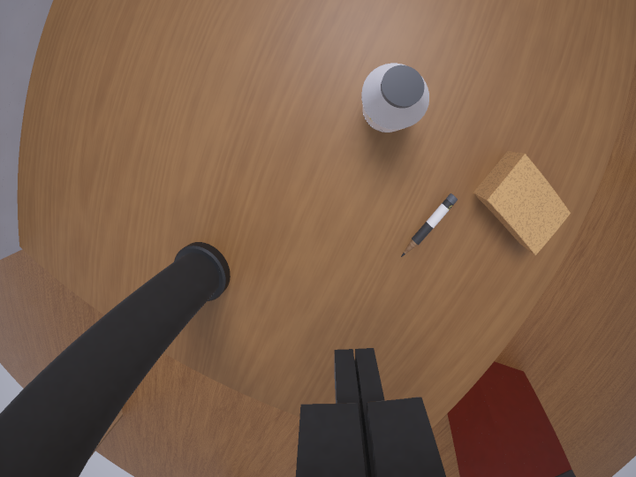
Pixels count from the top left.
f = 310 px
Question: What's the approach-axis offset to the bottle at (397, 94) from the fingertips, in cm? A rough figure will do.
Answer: around 12 cm

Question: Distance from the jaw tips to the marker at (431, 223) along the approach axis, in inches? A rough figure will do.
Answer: around 10 in

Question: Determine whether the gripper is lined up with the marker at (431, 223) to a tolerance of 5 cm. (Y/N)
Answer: N

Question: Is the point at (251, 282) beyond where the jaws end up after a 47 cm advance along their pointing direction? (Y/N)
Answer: N

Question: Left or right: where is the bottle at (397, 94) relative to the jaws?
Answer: right

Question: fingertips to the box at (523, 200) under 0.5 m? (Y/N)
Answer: Y

